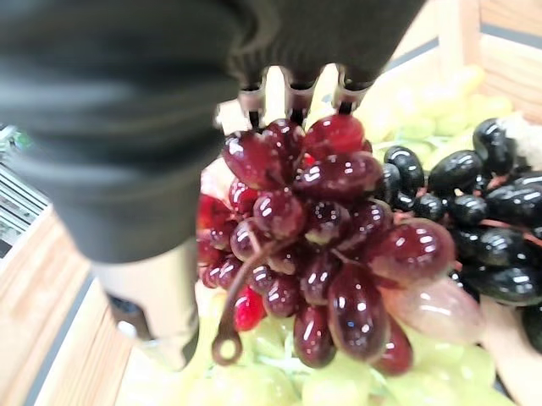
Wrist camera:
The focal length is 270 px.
| measured depth of the spot at x=179, y=271 | 74 mm |
| measured depth of the spot at x=248, y=60 | 71 mm |
| measured depth of the spot at x=521, y=233 | 134 mm |
| measured depth of the spot at x=291, y=150 | 118 mm |
